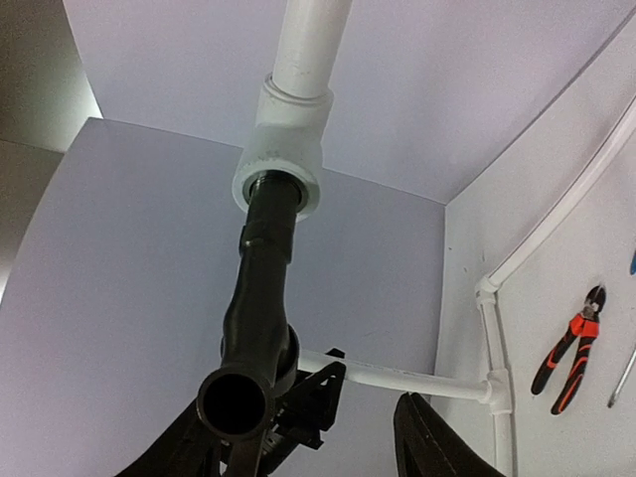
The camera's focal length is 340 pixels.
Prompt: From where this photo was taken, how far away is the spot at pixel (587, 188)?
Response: 0.345 m

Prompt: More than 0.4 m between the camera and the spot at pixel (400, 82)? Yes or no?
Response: yes

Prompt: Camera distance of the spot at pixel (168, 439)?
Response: 0.067 m

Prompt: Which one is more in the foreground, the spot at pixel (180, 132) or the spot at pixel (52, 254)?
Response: the spot at pixel (52, 254)

